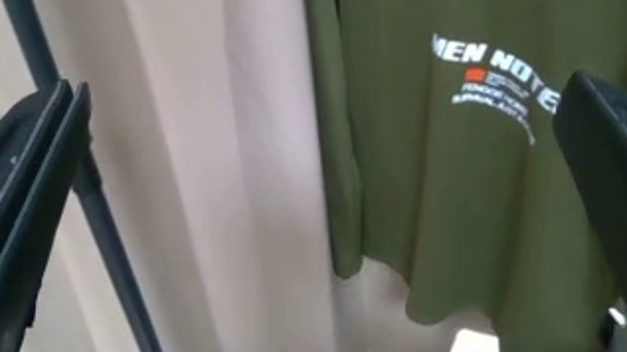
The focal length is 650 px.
Depth of the point at column 560, row 196 from the viewer? No need to be exact. Answer: Approximately 57 cm
Q: distance between the point at column 149, row 22 and the point at column 171, row 337? No need to be exact. Answer: Approximately 51 cm
is the point at column 149, row 22 further away than 40 cm from cam
Yes or no? Answer: Yes
